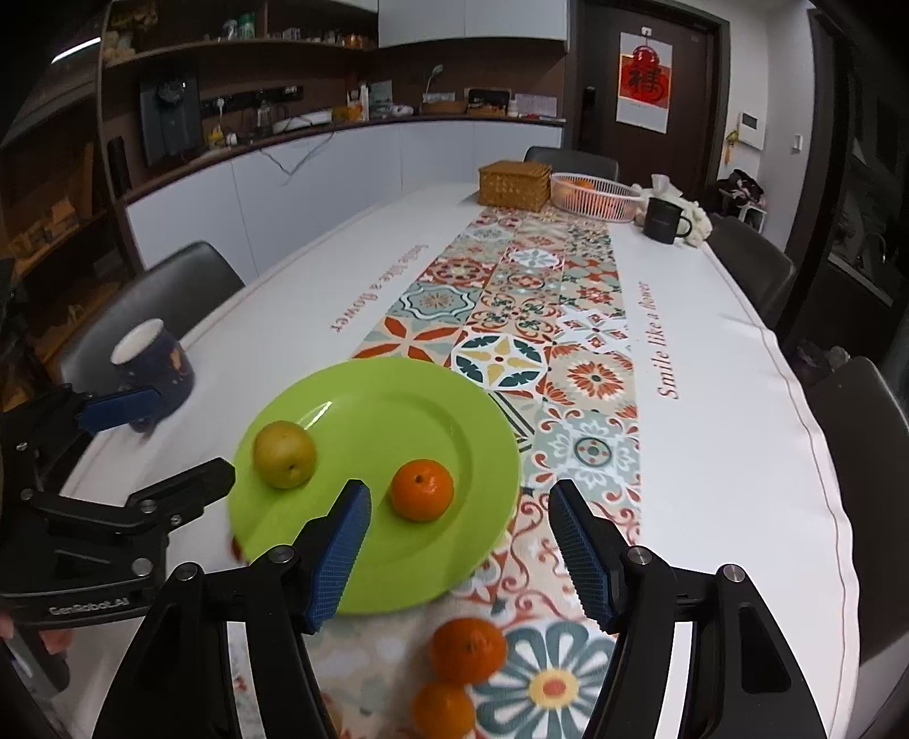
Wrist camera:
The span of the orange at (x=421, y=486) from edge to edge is 4.0 centimeters.
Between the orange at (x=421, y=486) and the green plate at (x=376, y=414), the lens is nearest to the orange.
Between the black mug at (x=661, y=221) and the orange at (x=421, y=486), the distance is 78.3 centimeters.
